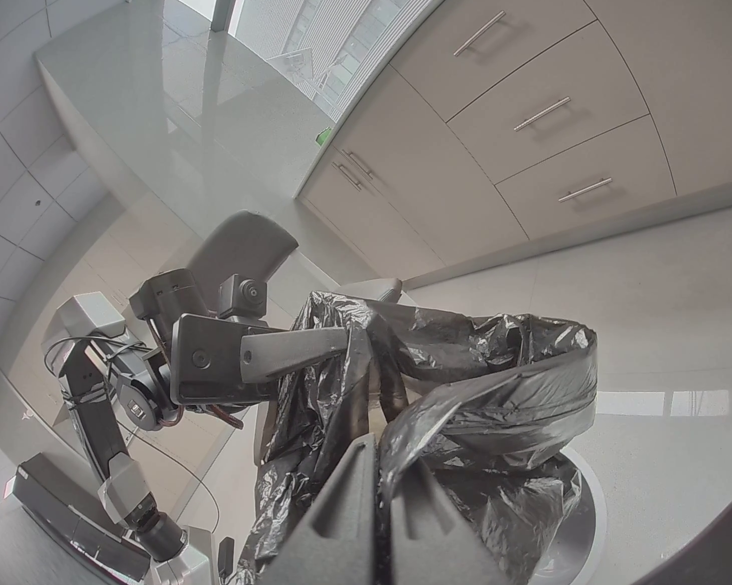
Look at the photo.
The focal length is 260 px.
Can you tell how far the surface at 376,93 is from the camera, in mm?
Roughly 638 millimetres
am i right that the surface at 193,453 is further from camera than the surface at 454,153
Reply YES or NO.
YES
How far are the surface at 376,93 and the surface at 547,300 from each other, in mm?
Roughly 787 millimetres
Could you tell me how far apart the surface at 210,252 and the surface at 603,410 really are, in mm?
Roughly 982 millimetres
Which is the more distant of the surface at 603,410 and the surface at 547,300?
The surface at 547,300
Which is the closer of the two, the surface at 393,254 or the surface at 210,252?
The surface at 210,252
